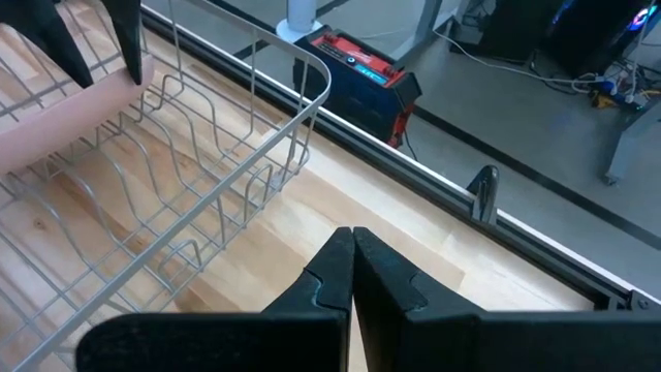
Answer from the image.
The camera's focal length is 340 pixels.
Q1. Order the spot at pixel (399, 350) and the spot at pixel (327, 213) by distance to the camera: which is closest?
A1. The spot at pixel (399, 350)

Q2. What's the spatial distance between the spot at pixel (635, 152) and the spot at pixel (459, 89), in metres? No need to be exact.
A2. 0.9 m

Q3. Depth check: is the spot at pixel (374, 19) in front of the spot at pixel (433, 275) from the camera's point of view?
A3. No

Q4. So how far is the spot at pixel (327, 213) from the spot at pixel (554, 140), in metres? No need to be exact.
A4. 1.8 m

Q5. What's the depth to the spot at pixel (459, 89), in metres? No need to be exact.
A5. 1.8 m

